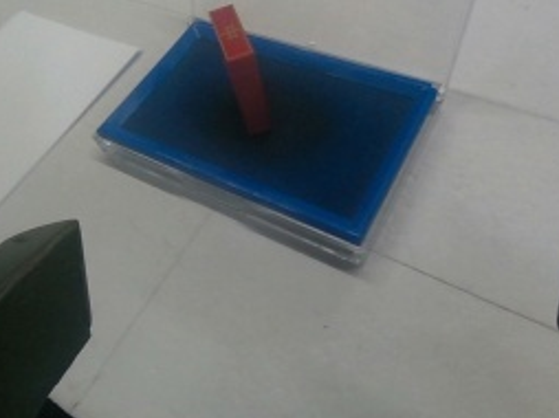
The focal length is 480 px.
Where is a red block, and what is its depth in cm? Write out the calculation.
Pixel: (232, 36)
Opposite edges: (224, 6), (263, 132)
Size in the image = √((263 - 224)² + (132 - 6)²) = 132 px
Physical size ≈ 5.2 cm
Distance = focal length × physical size / size in the image = 480 × 5.2 / 132 = 18.9 cm
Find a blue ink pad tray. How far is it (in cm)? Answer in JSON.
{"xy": [300, 179], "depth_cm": 19.2}
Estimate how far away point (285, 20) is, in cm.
26.0
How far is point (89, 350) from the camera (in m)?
0.184
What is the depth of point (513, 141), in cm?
20.5
